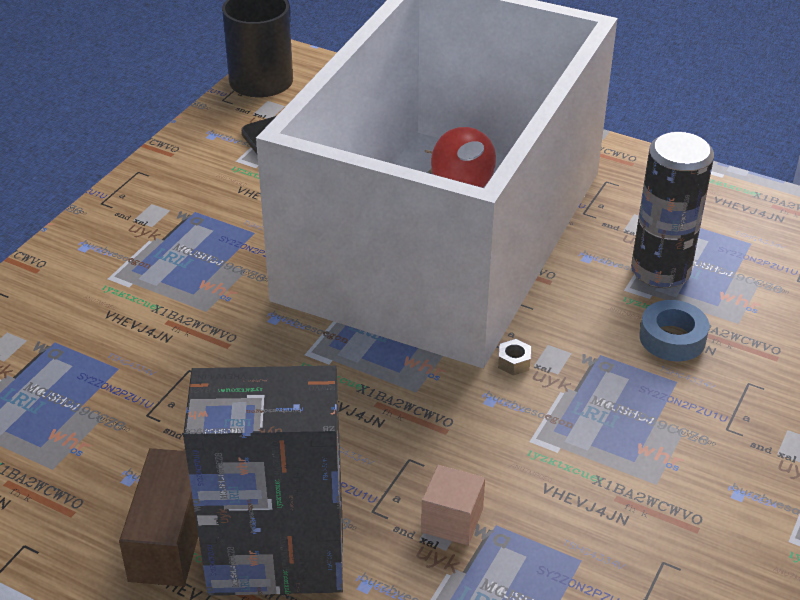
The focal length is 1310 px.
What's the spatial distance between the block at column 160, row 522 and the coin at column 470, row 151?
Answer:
About 47.3 centimetres
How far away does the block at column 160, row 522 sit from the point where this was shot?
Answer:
About 89.5 centimetres
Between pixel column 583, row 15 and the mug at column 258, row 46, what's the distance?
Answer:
About 35.2 centimetres
